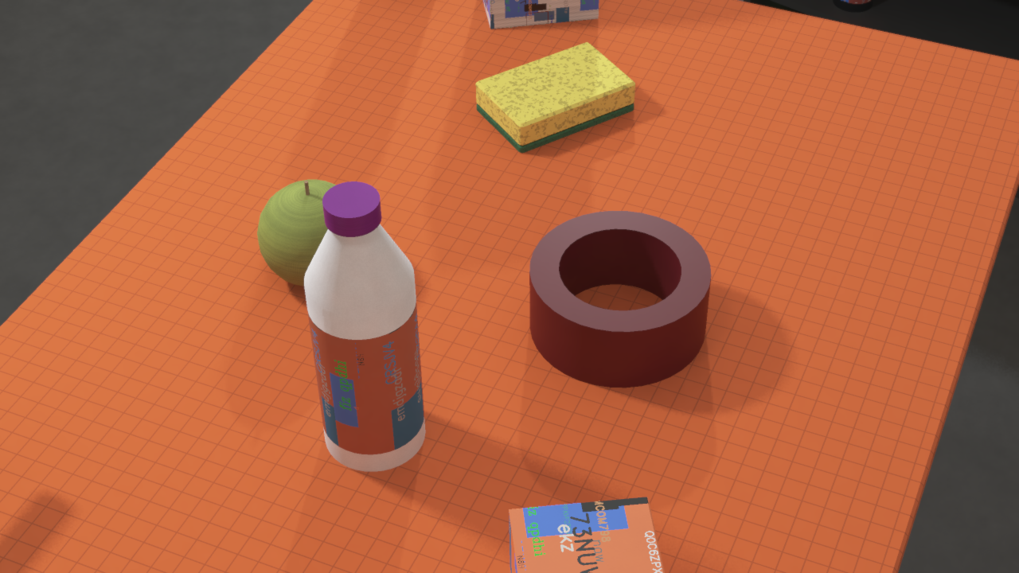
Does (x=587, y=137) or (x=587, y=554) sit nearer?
(x=587, y=554)

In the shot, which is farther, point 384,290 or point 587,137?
point 587,137

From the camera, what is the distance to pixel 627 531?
69.3 centimetres

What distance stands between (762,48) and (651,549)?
2.118 ft

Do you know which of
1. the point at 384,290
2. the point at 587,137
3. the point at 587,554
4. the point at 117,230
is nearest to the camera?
the point at 587,554

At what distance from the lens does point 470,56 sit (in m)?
1.236

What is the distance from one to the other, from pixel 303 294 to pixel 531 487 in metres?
0.222

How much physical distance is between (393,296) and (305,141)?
13.63 inches

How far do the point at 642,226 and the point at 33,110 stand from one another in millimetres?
1755

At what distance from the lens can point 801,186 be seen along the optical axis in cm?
111.2

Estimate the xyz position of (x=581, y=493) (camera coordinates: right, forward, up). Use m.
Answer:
(0.041, 0.909, -0.119)

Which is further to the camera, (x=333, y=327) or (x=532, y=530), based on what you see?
(x=333, y=327)

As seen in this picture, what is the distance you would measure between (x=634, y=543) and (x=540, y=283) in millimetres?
306

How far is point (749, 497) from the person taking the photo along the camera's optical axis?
0.905 metres

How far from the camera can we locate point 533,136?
44.83 inches

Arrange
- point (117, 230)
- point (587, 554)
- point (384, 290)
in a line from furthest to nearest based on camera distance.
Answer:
point (117, 230), point (384, 290), point (587, 554)

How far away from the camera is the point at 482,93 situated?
1161 mm

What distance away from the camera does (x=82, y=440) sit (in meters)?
0.943

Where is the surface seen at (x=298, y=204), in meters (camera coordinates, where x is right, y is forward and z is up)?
(-0.134, 1.003, 0.052)

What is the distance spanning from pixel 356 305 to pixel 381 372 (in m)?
0.052

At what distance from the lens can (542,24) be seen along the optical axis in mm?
1268

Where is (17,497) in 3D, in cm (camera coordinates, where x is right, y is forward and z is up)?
(-28.4, 91.1, -12.2)

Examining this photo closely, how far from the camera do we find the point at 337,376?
873 mm
